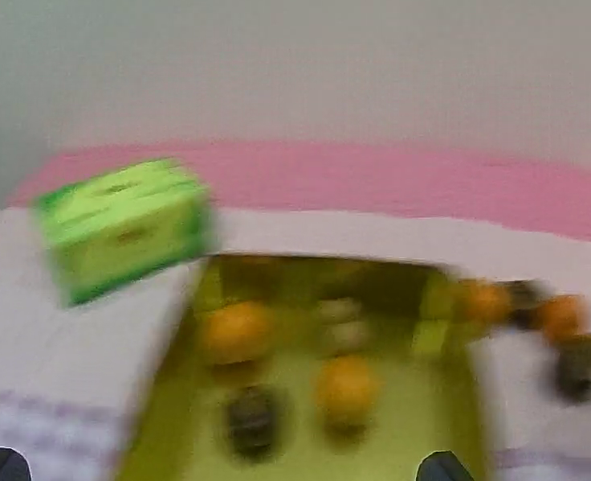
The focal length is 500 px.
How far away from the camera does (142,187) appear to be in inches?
15.02

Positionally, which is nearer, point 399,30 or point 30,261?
point 30,261

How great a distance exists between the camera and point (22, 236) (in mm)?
448

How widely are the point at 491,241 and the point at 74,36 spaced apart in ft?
1.705

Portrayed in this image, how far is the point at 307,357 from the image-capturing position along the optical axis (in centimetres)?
31.4

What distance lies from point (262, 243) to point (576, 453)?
295mm

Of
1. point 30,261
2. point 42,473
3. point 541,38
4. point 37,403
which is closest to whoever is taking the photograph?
point 42,473

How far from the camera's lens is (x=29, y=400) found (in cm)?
28.0

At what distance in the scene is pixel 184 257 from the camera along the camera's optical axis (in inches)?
15.65

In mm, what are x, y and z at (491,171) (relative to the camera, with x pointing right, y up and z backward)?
(227, 84, -538)

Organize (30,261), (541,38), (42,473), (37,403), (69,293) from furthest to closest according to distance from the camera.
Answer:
(541,38), (30,261), (69,293), (37,403), (42,473)

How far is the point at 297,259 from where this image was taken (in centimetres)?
32.5

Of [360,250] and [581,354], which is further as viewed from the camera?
[360,250]

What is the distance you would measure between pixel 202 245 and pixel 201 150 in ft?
0.727

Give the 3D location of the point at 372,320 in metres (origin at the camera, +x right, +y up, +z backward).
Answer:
(0.055, -0.055, -0.341)

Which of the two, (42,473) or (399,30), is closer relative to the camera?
(42,473)

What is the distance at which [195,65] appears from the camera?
548 mm

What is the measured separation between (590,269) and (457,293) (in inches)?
7.55

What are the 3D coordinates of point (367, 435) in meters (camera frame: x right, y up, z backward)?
(0.043, -0.109, -0.265)

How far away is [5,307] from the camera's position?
1.173ft

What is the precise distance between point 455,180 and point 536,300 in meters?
0.215

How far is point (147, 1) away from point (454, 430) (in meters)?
0.522

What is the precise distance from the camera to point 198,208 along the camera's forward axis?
385 mm
